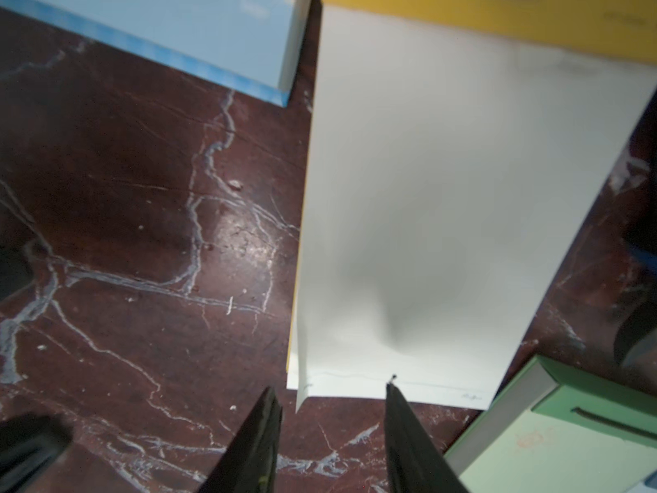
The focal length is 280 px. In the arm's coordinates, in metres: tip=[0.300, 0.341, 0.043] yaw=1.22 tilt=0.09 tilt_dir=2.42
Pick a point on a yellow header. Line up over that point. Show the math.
Yellow header: pixel (647, 31)
Spot straight below the gripper: (330, 356)
Error right in the image ≈ 0.076 m
Error up in the image ≈ 0.101 m
Image right, in the arm's axes = (cos(yaw), sin(yaw)) = (cos(1.22), sin(1.22)) = (0.344, 0.939)
Image up, in the arm's axes = (-sin(yaw), cos(yaw)) = (-0.939, 0.344)
Move = error right × image right + error up × image up = 0.076 × (0.344, 0.939) + 0.101 × (-0.939, 0.344) = (-0.069, 0.106) m
Target = tip + move = (0.300, 0.341) + (-0.069, 0.106) = (0.231, 0.447) m
Distance to move = √((-0.069)² + 0.106²) = 0.126 m
Lined up to begin with (within 0.02 m)? 0.126 ≥ 0.02, so no
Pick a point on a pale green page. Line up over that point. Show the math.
Pale green page: pixel (548, 456)
Spot straight below the gripper: (330, 356)
Error right in the image ≈ 0.108 m
Error up in the image ≈ -0.060 m
Image right, in the arm's axes = (cos(yaw), sin(yaw)) = (cos(1.22), sin(1.22)) = (0.344, 0.939)
Image up, in the arm's axes = (-sin(yaw), cos(yaw)) = (-0.939, 0.344)
Move = error right × image right + error up × image up = 0.108 × (0.344, 0.939) + (-0.060) × (-0.939, 0.344) = (0.093, 0.081) m
Target = tip + move = (0.300, 0.341) + (0.093, 0.081) = (0.393, 0.422) m
Distance to move = √(0.093² + 0.081²) = 0.123 m
Lined up to begin with (within 0.02 m)? 0.123 ≥ 0.02, so no
